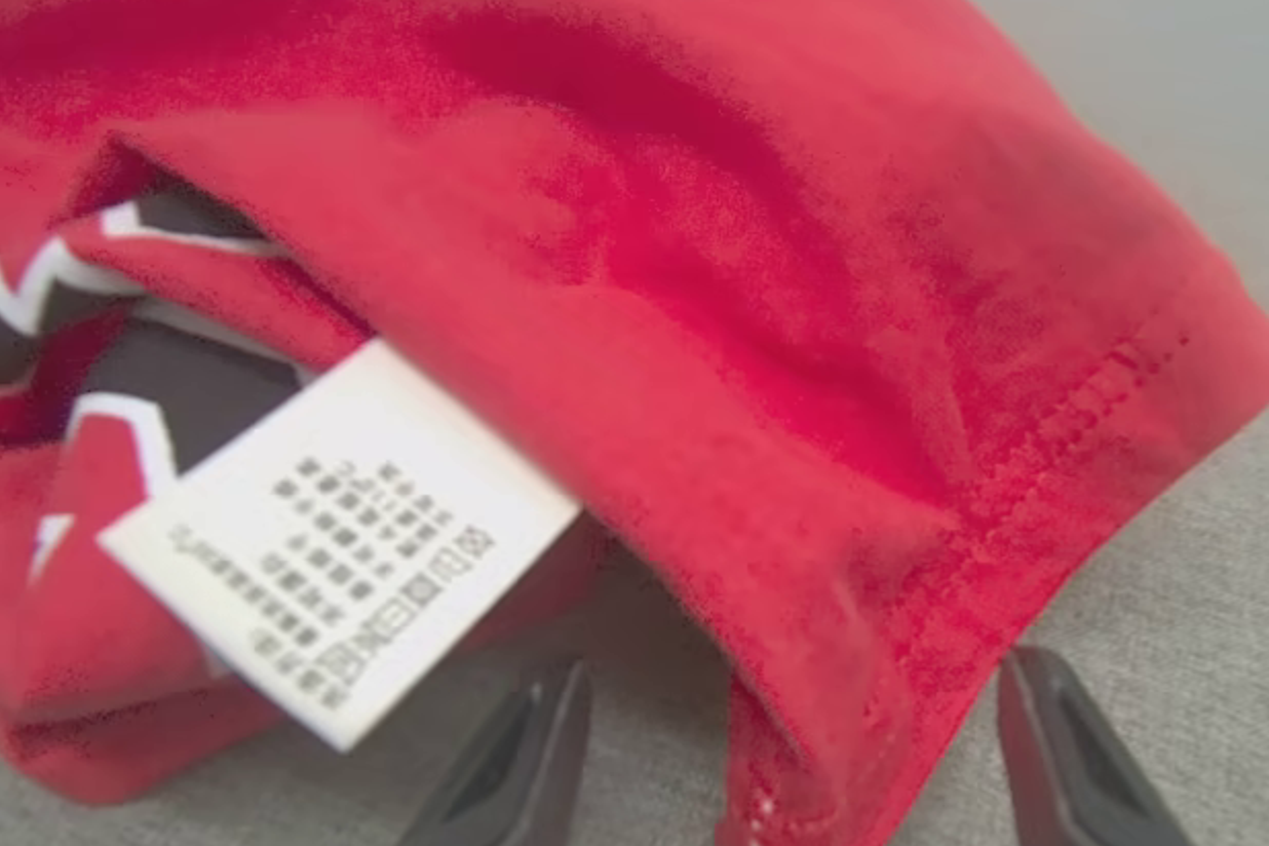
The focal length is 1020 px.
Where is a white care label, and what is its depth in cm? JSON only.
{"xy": [348, 561], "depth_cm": 8.6}
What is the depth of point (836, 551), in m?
0.10
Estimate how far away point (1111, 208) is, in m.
0.11
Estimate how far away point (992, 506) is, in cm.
11.9
